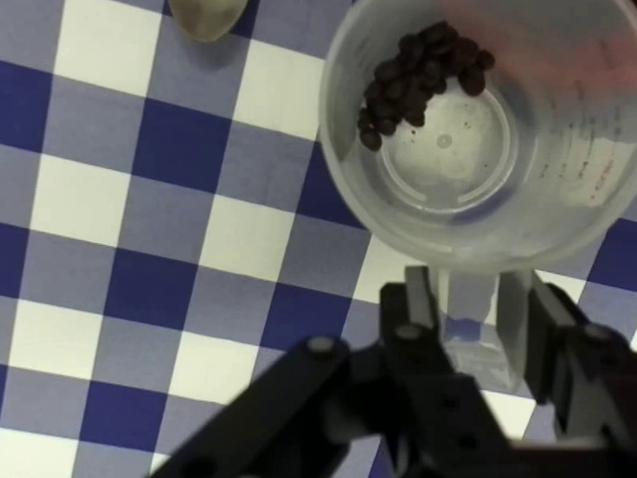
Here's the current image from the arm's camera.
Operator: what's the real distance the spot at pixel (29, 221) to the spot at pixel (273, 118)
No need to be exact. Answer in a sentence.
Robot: The actual distance between the spot at pixel (29, 221) and the spot at pixel (273, 118) is close to 14 centimetres.
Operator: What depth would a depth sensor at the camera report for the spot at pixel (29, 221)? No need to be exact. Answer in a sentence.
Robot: The spot at pixel (29, 221) has a depth from the camera of 32 centimetres.
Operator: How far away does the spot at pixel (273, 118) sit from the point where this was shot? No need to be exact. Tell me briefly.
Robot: The depth of the spot at pixel (273, 118) is 31 centimetres.
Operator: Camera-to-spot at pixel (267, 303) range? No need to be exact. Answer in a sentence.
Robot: The spot at pixel (267, 303) has a depth from the camera of 34 centimetres.
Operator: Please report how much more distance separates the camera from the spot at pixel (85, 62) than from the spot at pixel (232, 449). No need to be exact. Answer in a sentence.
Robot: How much farther the spot at pixel (85, 62) is than the spot at pixel (232, 449) from the camera: 21 centimetres.
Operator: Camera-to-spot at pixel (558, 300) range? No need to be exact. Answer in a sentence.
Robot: Along the camera's viewing axis, the spot at pixel (558, 300) is 14 centimetres out.
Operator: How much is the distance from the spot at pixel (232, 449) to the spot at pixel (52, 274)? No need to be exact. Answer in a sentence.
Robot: A straight line from the spot at pixel (232, 449) to the spot at pixel (52, 274) would be 27 centimetres long.
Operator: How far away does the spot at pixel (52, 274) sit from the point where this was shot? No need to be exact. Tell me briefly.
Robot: The depth of the spot at pixel (52, 274) is 33 centimetres.
